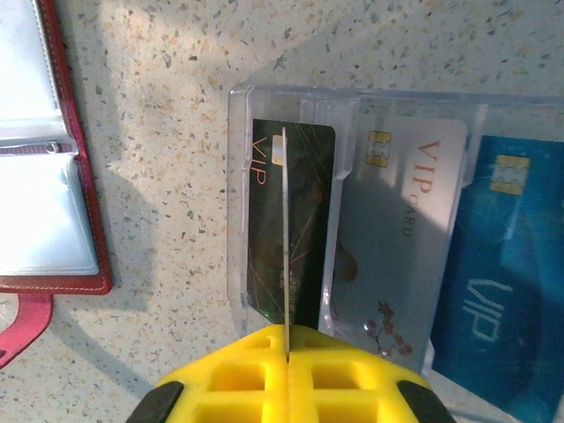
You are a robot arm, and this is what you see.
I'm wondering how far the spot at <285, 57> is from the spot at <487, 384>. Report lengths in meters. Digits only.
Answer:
0.143
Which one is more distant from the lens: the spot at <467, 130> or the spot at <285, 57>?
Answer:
spot at <285, 57>
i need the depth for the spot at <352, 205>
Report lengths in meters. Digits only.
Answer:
0.121
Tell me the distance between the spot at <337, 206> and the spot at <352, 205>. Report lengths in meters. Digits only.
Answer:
0.010
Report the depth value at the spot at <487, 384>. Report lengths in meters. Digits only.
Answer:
0.113
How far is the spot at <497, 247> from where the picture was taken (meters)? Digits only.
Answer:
0.105
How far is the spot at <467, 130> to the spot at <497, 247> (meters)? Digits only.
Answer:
0.038
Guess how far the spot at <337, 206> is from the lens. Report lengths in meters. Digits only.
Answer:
0.113
